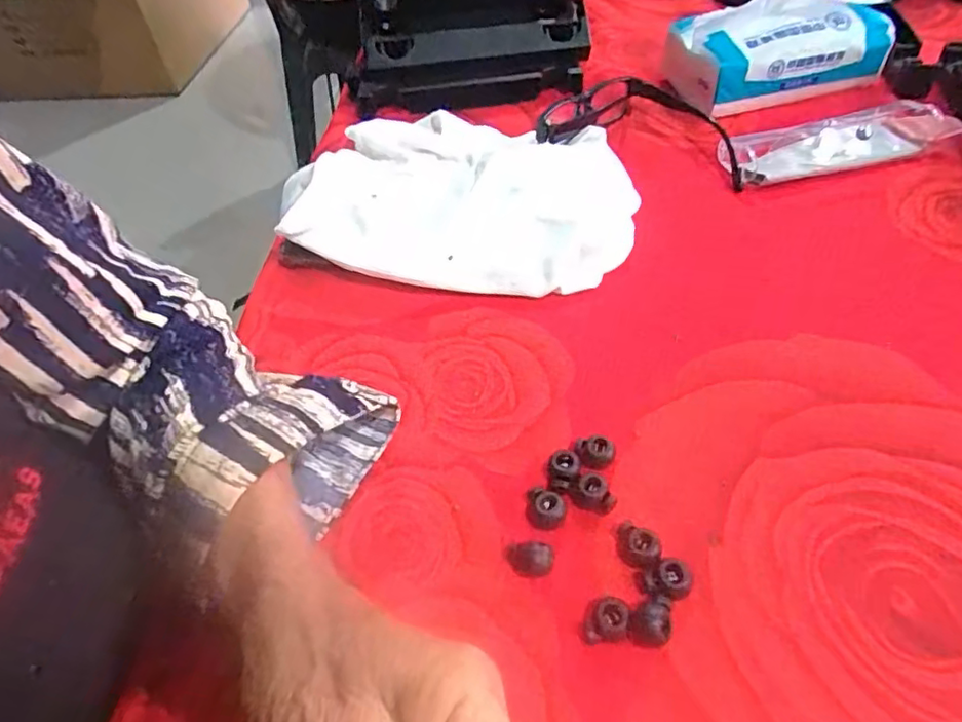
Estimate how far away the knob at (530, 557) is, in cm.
26.0
